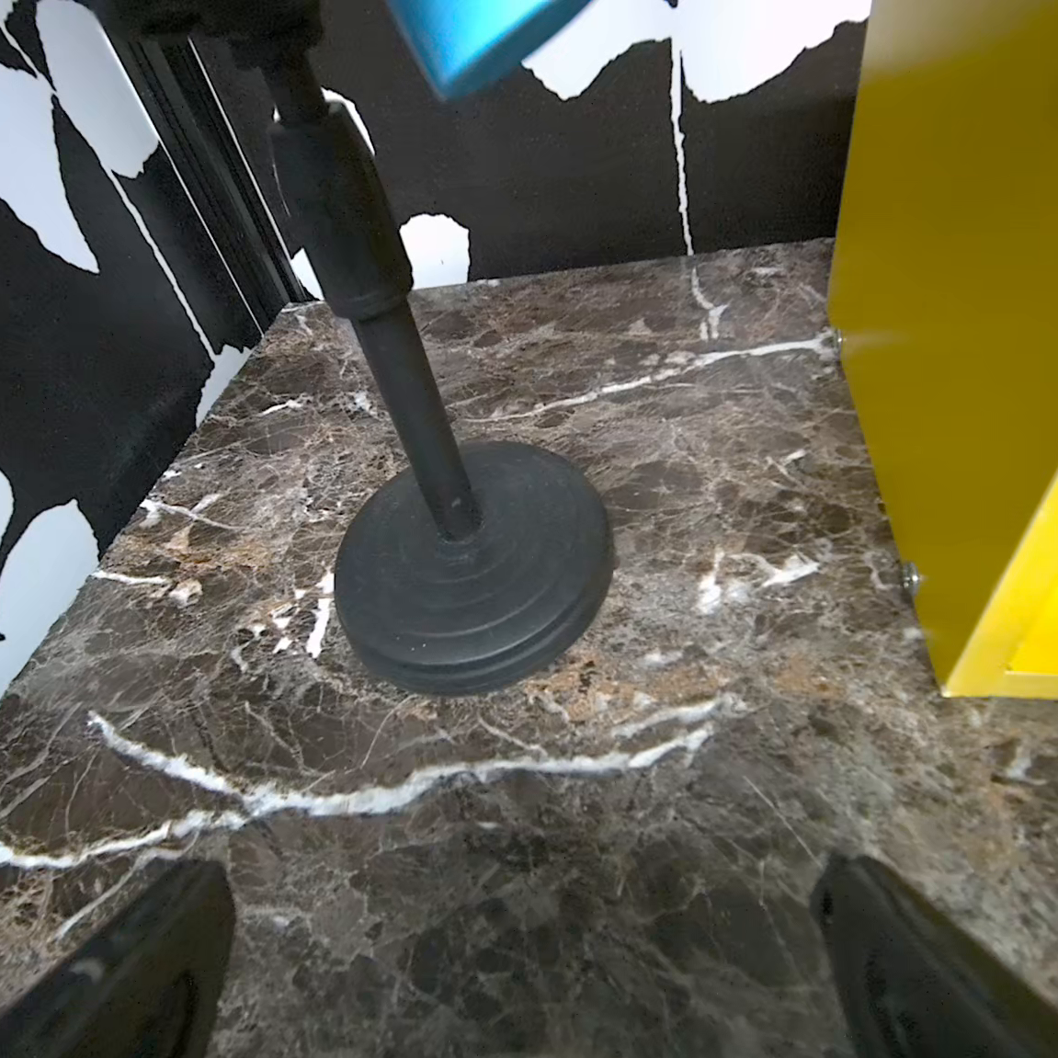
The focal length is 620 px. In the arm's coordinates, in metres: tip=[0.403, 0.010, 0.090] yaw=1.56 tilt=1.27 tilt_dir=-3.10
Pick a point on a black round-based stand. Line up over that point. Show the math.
Black round-based stand: pixel (457, 614)
Spot straight below the gripper: (583, 1000)
Error right in the picture: about -0.033 m
Error up in the picture: about 0.099 m
Picture right, in the arm's axes = (cos(yaw), sin(yaw)) = (cos(1.56), sin(1.56)) = (0.011, 1.000)
Picture up, in the arm's axes = (-sin(yaw), cos(yaw)) = (-1.000, 0.011)
Move = error right * picture right + error up * picture up = -0.033 * (0.011, 1.000) + 0.099 * (-1.000, 0.011) = (-0.099, -0.032) m
Target = tip + move = (0.403, 0.010) + (-0.099, -0.032) = (0.304, -0.022) m
Length of the move = sqrt((-0.099)^2 + (-0.032)^2) = 0.104 m
Lined up already (within 0.02 m)? 0.104 >= 0.02, so no
